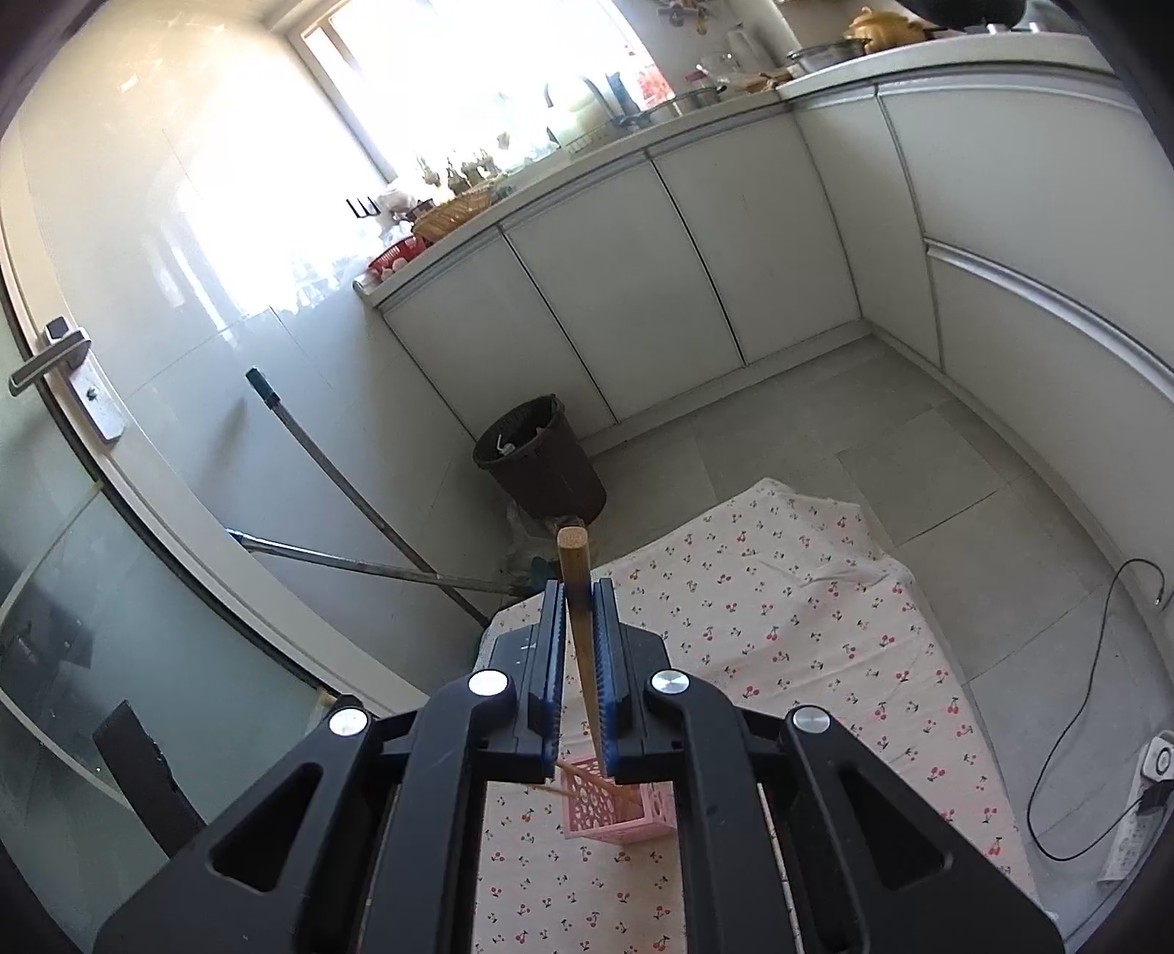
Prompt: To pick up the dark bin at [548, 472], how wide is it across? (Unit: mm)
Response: 212

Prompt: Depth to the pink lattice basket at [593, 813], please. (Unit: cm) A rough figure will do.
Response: 32

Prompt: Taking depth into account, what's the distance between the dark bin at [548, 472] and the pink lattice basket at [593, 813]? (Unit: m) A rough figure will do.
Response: 0.80

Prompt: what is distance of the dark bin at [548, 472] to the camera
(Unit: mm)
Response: 1051

